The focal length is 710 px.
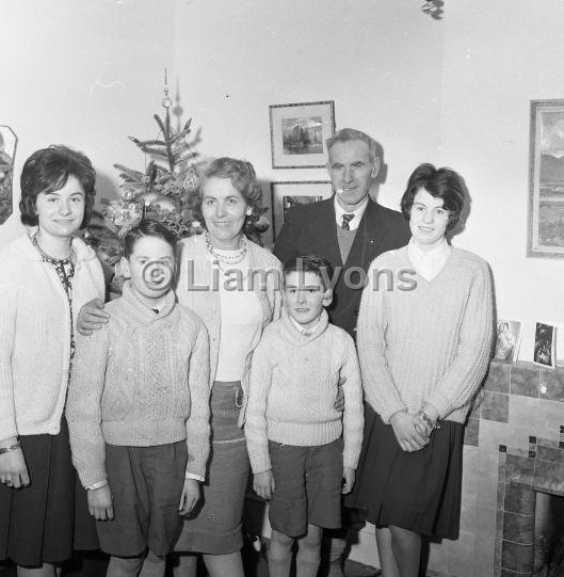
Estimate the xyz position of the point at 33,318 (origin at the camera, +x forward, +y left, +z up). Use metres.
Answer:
(2.12, 0.74, -0.09)

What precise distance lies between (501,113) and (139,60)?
76.7 inches

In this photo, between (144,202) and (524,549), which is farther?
(144,202)

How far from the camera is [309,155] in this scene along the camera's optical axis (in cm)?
354

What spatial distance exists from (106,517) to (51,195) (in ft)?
3.24

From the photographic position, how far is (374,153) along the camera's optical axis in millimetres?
2780

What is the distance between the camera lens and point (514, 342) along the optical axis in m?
2.78

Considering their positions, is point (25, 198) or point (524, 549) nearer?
point (25, 198)

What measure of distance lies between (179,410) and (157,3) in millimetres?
2501

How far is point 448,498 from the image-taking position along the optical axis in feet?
8.45

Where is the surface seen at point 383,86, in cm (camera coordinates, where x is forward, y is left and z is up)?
(321, -46, 91)

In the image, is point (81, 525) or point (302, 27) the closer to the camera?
point (81, 525)

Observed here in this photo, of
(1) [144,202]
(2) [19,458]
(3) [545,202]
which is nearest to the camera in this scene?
(2) [19,458]

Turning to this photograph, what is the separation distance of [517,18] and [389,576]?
2.10 m

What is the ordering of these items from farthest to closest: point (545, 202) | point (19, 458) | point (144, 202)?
point (144, 202) > point (545, 202) > point (19, 458)

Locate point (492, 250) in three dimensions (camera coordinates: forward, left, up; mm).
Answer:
(2821, -829, 152)

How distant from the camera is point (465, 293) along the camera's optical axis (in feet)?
7.95

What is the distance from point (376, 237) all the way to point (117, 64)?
1.74 metres

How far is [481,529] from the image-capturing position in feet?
9.30

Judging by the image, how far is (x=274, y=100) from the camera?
363cm

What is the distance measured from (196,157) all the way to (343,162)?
4.63ft

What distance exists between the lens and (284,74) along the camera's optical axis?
11.8 ft

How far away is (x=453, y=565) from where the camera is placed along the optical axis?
2907 mm
